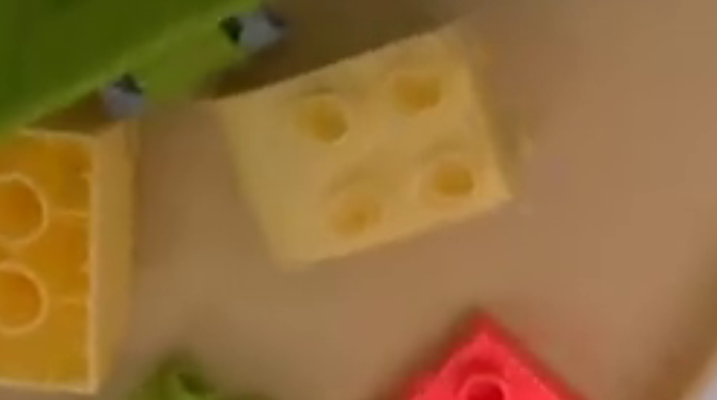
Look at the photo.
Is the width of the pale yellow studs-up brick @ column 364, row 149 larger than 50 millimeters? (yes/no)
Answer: no
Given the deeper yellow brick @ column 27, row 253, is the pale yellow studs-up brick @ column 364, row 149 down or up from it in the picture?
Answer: up
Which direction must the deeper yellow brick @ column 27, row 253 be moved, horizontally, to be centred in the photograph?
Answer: right
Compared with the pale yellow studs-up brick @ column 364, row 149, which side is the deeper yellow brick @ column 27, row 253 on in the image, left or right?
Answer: left
